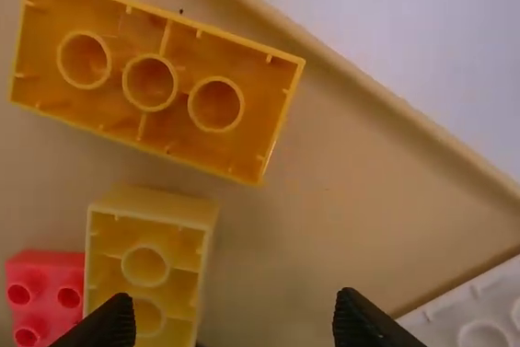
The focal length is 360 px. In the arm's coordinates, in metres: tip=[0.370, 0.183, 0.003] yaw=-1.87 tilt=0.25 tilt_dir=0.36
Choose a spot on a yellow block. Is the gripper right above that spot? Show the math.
Yellow block: at (150, 79)
Going straight down, the gripper lands at: (246, 266)
Gap right in the image ≈ -0.020 m
Gap up in the image ≈ 0.060 m
Image right, in the arm's axes = (cos(yaw), sin(yaw)) = (cos(-1.87), sin(-1.87)) = (-0.295, -0.956)
Image up, in the arm's axes = (-sin(yaw), cos(yaw)) = (0.956, -0.295)
Move = gap right × image right + gap up × image up = -0.020 × (-0.295, -0.956) + 0.060 × (0.956, -0.295) = (0.063, 0.001) m
New position = tip + move = (0.370, 0.183) + (0.063, 0.001) = (0.433, 0.184) m
Distance to move = √(0.063² + 0.001²) = 0.063 m
Lined up (within 0.02 m)? 0.063 ≥ 0.02, so no
